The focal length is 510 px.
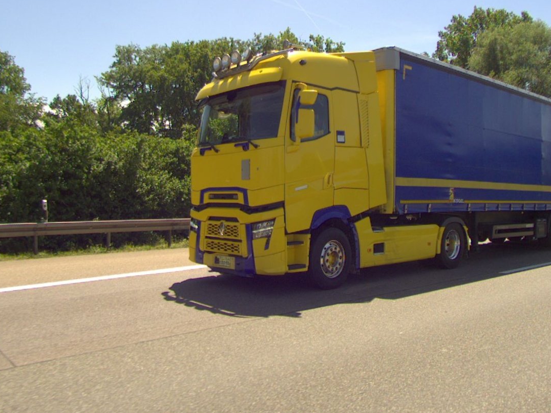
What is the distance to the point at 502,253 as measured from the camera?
44.5 feet

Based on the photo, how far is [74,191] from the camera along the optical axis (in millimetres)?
14982

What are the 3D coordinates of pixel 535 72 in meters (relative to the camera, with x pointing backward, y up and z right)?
(-60.64, 14.97, 29.98)

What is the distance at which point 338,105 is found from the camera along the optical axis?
8588mm

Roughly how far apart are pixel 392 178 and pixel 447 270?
7.80 ft

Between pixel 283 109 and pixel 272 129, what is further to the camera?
pixel 283 109

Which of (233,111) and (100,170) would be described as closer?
(233,111)

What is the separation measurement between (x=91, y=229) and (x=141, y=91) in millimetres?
53322

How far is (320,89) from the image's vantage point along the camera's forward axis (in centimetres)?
796

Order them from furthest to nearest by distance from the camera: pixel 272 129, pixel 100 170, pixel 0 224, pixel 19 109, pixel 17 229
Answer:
pixel 19 109, pixel 100 170, pixel 0 224, pixel 17 229, pixel 272 129

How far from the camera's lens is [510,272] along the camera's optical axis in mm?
10285

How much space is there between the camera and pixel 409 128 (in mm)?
9653

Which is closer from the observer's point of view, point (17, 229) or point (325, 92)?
point (325, 92)

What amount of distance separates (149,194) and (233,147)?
8920 millimetres

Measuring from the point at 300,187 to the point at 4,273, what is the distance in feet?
19.8

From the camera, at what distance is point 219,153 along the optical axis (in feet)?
29.8

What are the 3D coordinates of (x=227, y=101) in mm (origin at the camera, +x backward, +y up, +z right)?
(-9163, 1841, -876)

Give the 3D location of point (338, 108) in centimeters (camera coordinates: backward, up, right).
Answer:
(-871, 161, 106)

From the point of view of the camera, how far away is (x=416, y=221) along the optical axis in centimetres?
1129

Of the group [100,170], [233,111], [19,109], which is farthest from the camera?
[19,109]

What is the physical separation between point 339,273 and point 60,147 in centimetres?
1042

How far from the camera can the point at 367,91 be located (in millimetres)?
8936

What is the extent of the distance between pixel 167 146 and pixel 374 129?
36.4ft
